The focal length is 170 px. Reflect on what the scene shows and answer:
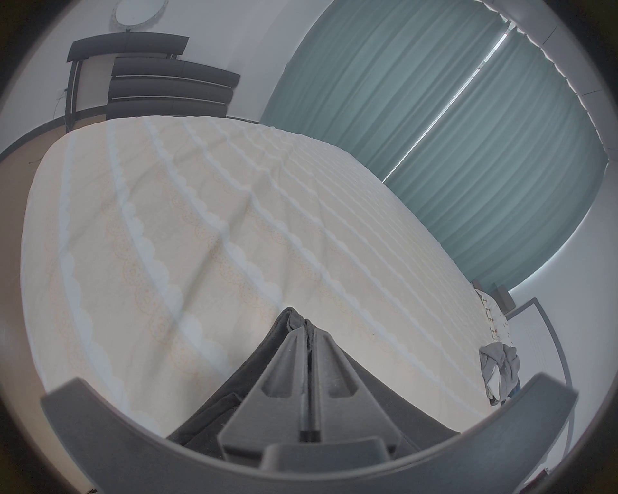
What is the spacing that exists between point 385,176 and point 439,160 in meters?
0.492

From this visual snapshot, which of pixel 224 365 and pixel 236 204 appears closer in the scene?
pixel 224 365

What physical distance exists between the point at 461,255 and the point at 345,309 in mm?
1666

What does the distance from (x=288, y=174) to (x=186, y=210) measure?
237 mm

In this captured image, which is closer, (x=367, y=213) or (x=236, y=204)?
(x=236, y=204)

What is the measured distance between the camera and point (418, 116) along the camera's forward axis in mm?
1001

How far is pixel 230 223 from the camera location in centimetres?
18.2

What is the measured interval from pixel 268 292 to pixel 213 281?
0.175 ft

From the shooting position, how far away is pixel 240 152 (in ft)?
1.001

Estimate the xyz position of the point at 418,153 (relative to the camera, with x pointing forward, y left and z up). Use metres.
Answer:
(1.125, -0.917, 0.781)

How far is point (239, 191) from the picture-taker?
228mm

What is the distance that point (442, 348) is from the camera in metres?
0.256

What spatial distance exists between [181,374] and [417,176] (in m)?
1.657

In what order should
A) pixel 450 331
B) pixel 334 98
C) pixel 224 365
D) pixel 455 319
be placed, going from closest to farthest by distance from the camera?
1. pixel 224 365
2. pixel 450 331
3. pixel 455 319
4. pixel 334 98

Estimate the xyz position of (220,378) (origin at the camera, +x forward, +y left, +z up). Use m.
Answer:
(0.095, 0.065, -0.097)

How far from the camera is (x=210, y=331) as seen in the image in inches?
4.38

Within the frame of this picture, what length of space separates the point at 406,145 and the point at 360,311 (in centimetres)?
153.8

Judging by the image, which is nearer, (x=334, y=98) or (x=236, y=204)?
(x=236, y=204)

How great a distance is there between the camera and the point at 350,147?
4.671ft

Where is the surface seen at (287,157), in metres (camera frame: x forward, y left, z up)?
(0.405, 0.056, 0.236)

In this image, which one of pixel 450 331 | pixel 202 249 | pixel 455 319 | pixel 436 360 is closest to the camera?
pixel 202 249

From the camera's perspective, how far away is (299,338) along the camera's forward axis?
0.081 m

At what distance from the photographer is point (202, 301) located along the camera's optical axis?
12.1 cm
